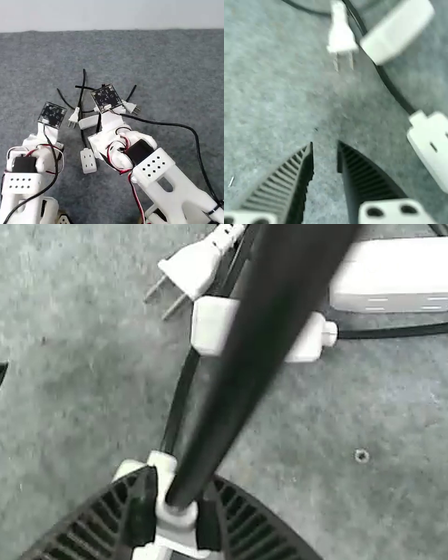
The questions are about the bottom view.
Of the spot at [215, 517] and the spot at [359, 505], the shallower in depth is the spot at [215, 517].
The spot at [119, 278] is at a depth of 0.240 m.
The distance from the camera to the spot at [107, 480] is 0.214 m.
